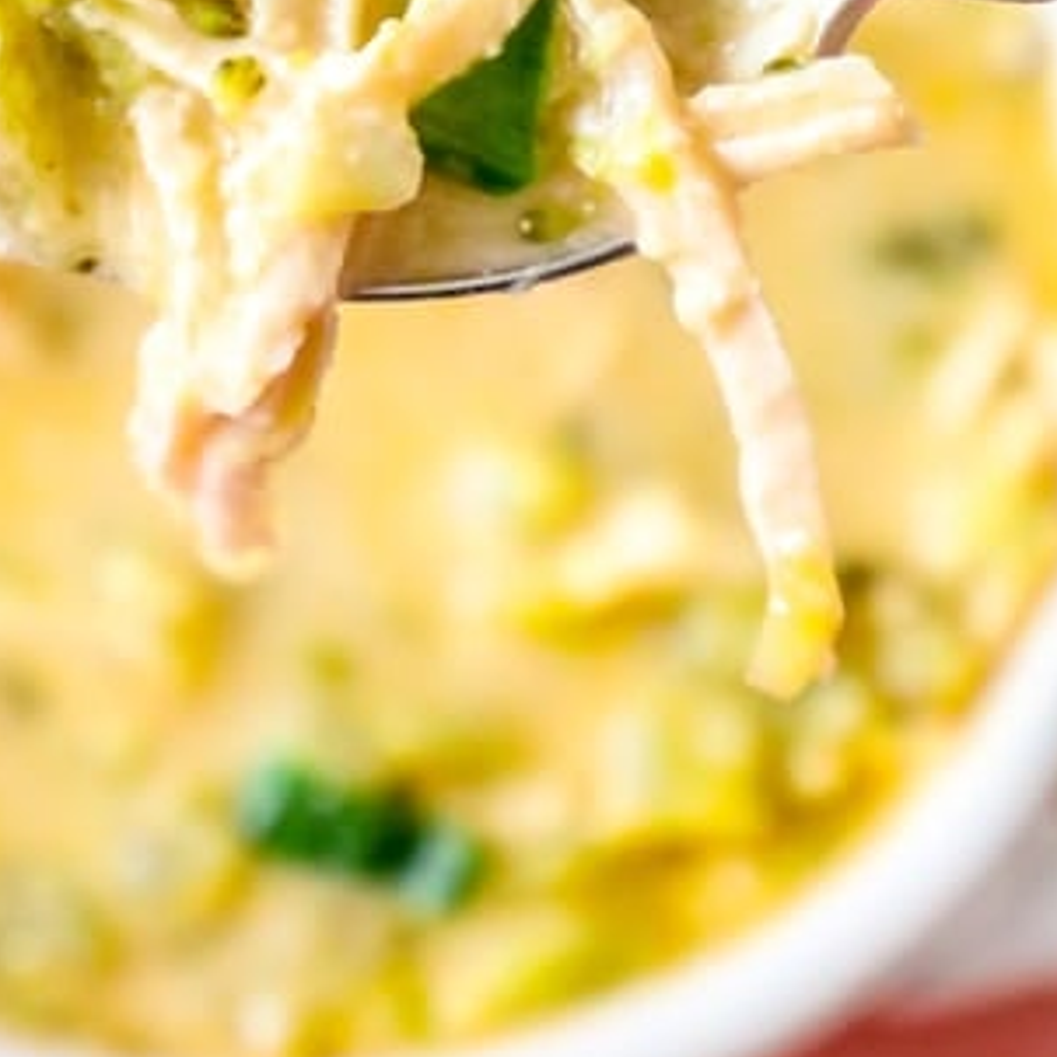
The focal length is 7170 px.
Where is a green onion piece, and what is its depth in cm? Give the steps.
Position in the image: (358, 834)
Edge pixels: (236, 792), (481, 876)
Size in the image = √((481 - 236)² + (876 - 792)²) = 259 px
True size ≈ 1.5 cm
Distance = focal length × true size / size in the image = 7170 × 1.5 / 259 = 41.5 cm
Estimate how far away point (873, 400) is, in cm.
42.6
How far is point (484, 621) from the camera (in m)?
0.423
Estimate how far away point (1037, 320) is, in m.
0.428
